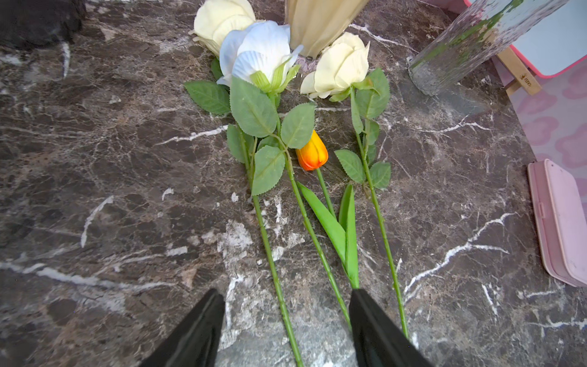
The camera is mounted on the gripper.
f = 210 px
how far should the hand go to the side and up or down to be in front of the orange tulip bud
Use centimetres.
right: 2.8, up: 1.4

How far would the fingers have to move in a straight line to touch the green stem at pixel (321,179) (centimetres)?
15.4

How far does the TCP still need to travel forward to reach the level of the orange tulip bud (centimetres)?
14.7

